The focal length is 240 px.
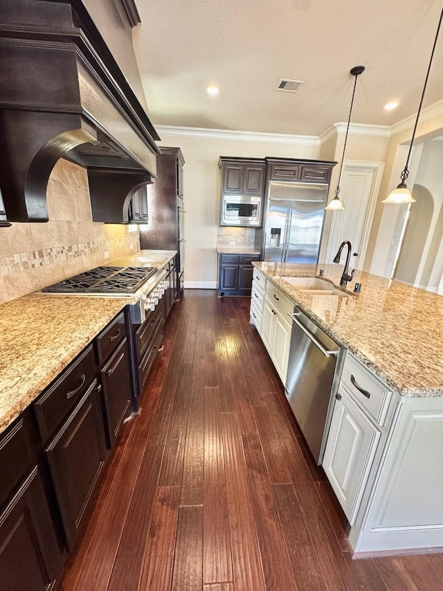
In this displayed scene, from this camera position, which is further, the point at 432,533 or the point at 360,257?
the point at 360,257

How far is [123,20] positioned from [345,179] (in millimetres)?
4112

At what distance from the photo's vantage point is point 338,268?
3129 mm

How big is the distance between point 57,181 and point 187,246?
136 inches

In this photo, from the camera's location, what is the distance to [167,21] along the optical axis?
2.12 meters

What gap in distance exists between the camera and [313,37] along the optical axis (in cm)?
228

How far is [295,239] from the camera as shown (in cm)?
460

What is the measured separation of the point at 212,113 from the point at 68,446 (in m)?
4.62

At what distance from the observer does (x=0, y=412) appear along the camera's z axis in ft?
2.00

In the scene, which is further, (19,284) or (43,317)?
(19,284)

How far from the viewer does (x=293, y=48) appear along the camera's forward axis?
242cm

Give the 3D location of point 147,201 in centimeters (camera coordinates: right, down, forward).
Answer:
(-108, -136, 351)

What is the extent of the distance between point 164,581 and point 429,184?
695cm

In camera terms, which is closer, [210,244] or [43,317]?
[43,317]

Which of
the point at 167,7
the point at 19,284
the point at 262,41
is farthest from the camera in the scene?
the point at 262,41

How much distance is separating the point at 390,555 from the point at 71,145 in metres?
2.49

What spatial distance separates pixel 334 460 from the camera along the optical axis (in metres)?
1.28

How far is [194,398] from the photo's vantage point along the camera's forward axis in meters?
2.08

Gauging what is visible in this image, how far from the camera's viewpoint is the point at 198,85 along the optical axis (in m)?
3.13

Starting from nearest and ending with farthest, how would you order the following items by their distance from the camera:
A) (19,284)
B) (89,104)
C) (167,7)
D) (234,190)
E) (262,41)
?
(89,104) → (19,284) → (167,7) → (262,41) → (234,190)

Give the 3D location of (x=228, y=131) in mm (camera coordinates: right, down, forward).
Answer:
(138, -3095, 4605)

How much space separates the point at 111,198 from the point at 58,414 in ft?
6.41

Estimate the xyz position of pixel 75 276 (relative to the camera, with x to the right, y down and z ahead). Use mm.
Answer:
(-1184, -152, 1976)
